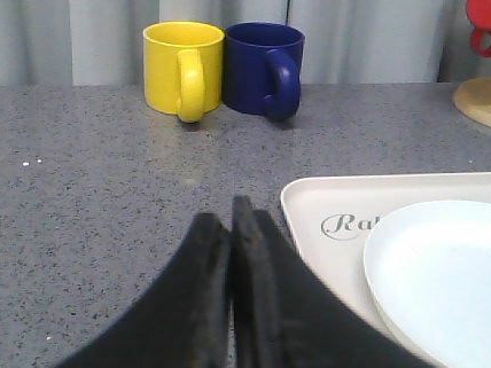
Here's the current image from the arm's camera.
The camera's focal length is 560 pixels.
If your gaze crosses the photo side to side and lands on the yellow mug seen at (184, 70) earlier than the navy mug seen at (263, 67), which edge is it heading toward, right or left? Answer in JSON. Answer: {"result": "right"}
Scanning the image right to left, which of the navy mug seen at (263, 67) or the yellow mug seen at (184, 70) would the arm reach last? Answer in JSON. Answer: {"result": "the yellow mug"}
